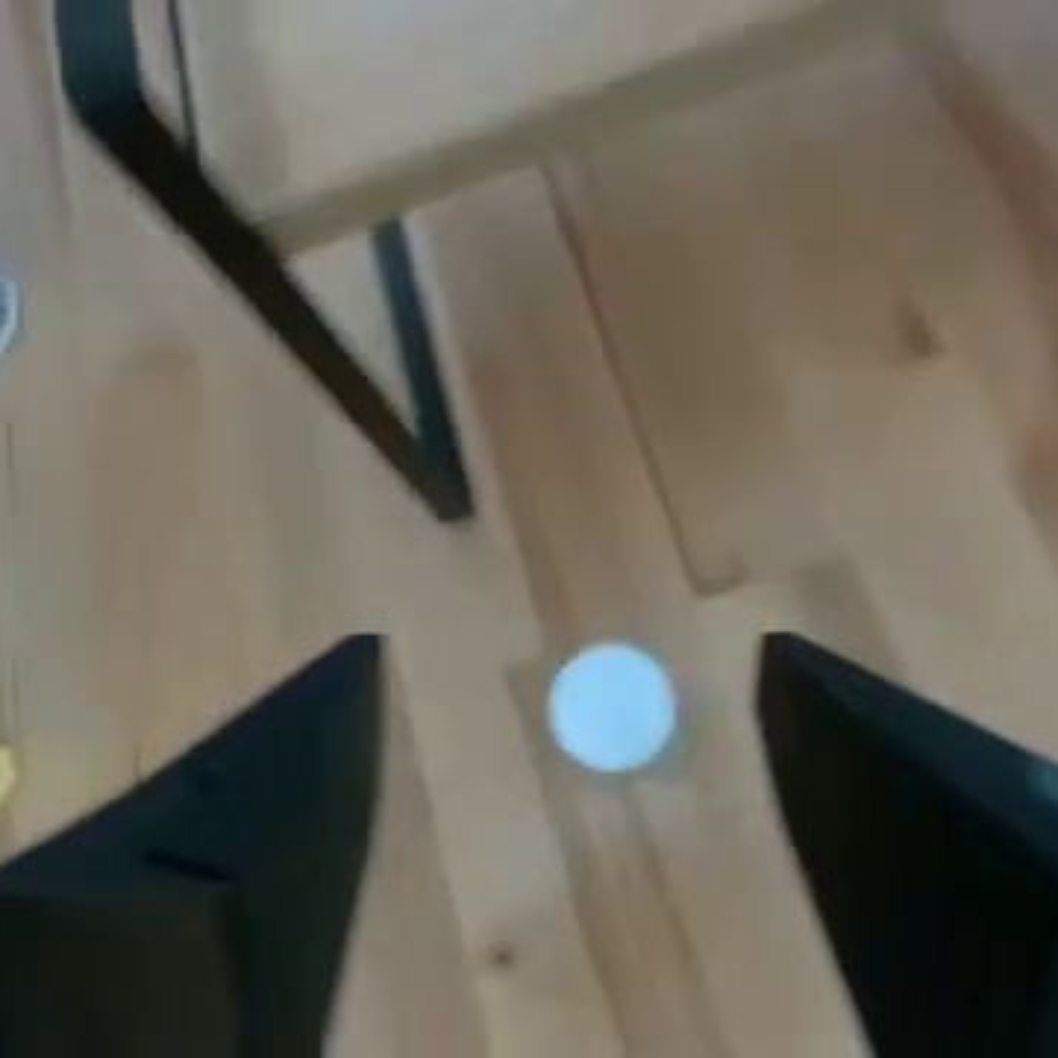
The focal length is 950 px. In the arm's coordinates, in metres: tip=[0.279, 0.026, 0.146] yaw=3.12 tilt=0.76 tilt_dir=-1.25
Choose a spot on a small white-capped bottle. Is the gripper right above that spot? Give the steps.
Small white-capped bottle: pixel (609, 709)
Spot straight below the gripper: (710, 785)
Gap right in the picture ≈ -0.014 m
Gap up in the picture ≈ 0.011 m
Picture right, in the arm's axes = (cos(yaw), sin(yaw)) = (cos(3.12), sin(3.12)) = (-1.000, 0.022)
Picture up, in the arm's axes = (-sin(yaw), cos(yaw)) = (-0.022, -1.000)
Move = gap right × picture right + gap up × picture up = -0.014 × (-1.000, 0.022) + 0.011 × (-0.022, -1.000) = (0.014, -0.011) m
Goal = tip + move = (0.279, 0.026) + (0.014, -0.011) = (0.293, 0.015) m
Length of the move = √(0.014² + (-0.011)²) = 0.018 m
Lined up (within 0.02 m)? 0.018 < 0.02, so yes
